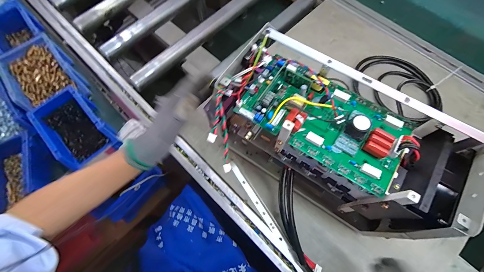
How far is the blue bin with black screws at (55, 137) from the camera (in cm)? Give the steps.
Endpoints: (53, 96), (94, 157)
True size ≈ 15.2 cm
Size in pixels = sqrt((94 - 53)^2 + (157 - 96)^2) = 73 px
Focal length ≈ 230 px
Distance from the camera = focal length * true size / size in pixels = 230 * 15.2 / 73 = 47.9 cm
